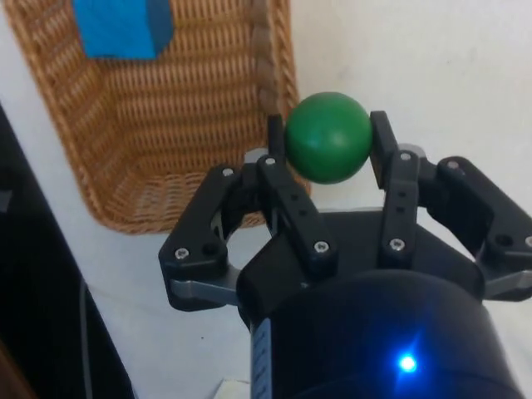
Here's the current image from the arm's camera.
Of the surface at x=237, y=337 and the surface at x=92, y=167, the surface at x=237, y=337 is lower.
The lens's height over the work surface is 15.6 inches.
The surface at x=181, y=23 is 0.6 inches above the work surface.
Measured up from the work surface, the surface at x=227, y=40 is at 0.6 inches.
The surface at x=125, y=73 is 0.6 inches above the work surface.
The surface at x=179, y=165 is 0.7 inches above the work surface.
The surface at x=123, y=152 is 0.8 inches above the work surface.
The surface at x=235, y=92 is 0.7 inches above the work surface.
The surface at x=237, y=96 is 0.7 inches above the work surface.
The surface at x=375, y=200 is 0.0 inches above the work surface.
